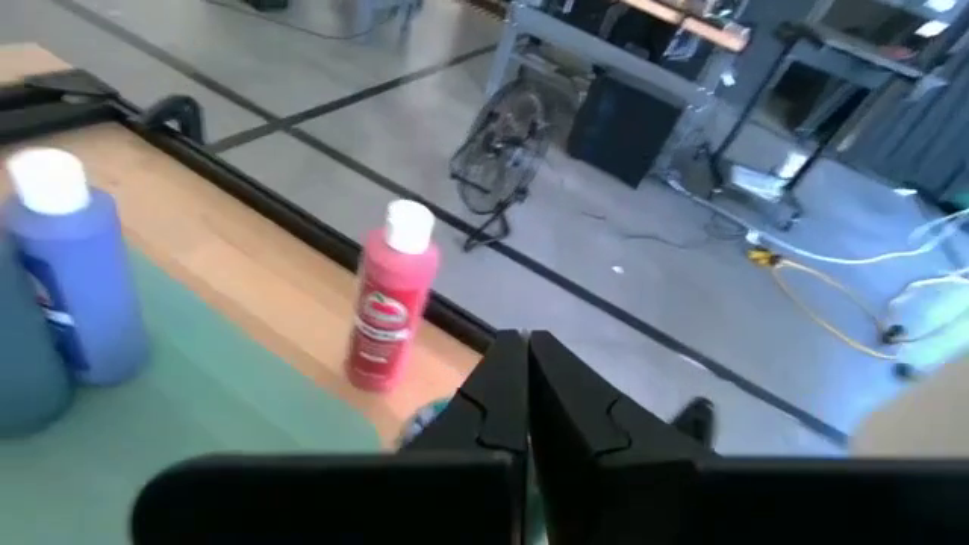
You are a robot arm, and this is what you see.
(1) Judging by the image, how wide do you think the tall red bottle is? Round it. Write numbers in words.
Solution: two inches
(2) So how far away from us is the tall red bottle in this picture? Round it. Write numbers in words.
Solution: twelve inches
